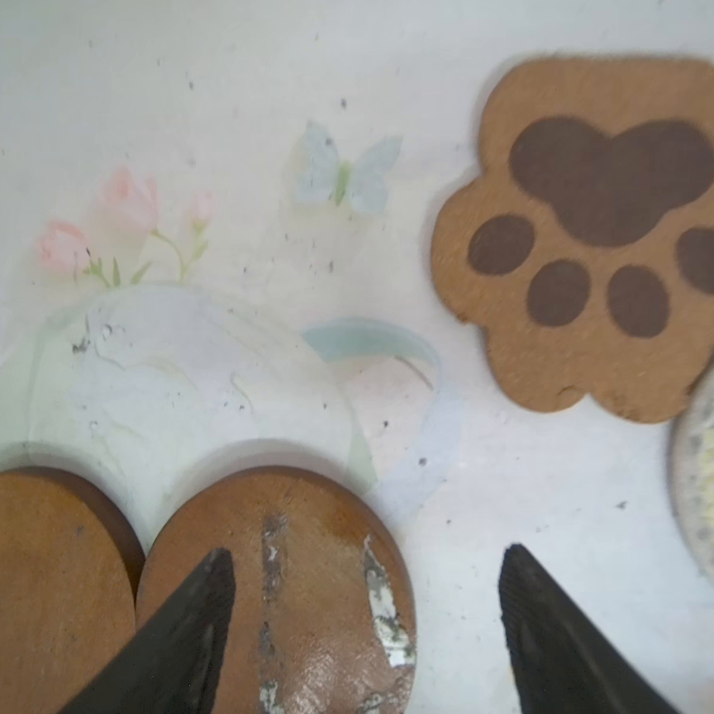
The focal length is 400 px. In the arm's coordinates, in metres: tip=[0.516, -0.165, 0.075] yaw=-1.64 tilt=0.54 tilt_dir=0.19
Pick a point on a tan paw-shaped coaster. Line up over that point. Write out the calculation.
Tan paw-shaped coaster: pixel (611, 256)
Spot straight below the gripper: (388, 493)
Gap right in the image ~ 0.080 m
Gap up in the image ~ 0.083 m
Image right, in the arm's axes = (cos(yaw), sin(yaw)) = (cos(-1.64), sin(-1.64)) = (-0.069, -0.998)
Image up, in the arm's axes = (-sin(yaw), cos(yaw)) = (0.998, -0.069)
Move = gap right * image right + gap up * image up = 0.080 * (-0.069, -0.998) + 0.083 * (0.998, -0.069) = (0.077, -0.086) m
New position = tip + move = (0.516, -0.165) + (0.077, -0.086) = (0.593, -0.251) m
Distance to move = sqrt(0.077**2 + (-0.086)**2) = 0.115 m
Lined up already (within 0.02 m)? 0.115 >= 0.02, so no
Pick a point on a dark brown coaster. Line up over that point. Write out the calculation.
Dark brown coaster: pixel (321, 630)
Spot straight below the gripper: (388, 493)
Gap right in the image ~ -0.024 m
Gap up in the image ~ -0.045 m
Image right, in the arm's axes = (cos(yaw), sin(yaw)) = (cos(-1.64), sin(-1.64)) = (-0.069, -0.998)
Image up, in the arm's axes = (-sin(yaw), cos(yaw)) = (0.998, -0.069)
Move = gap right * image right + gap up * image up = -0.024 * (-0.069, -0.998) + (-0.045) * (0.998, -0.069) = (-0.043, 0.027) m
New position = tip + move = (0.516, -0.165) + (-0.043, 0.027) = (0.473, -0.138) m
Distance to move = sqrt((-0.043)**2 + 0.027**2) = 0.051 m
Lined up already (within 0.02 m)? 0.051 >= 0.02, so no
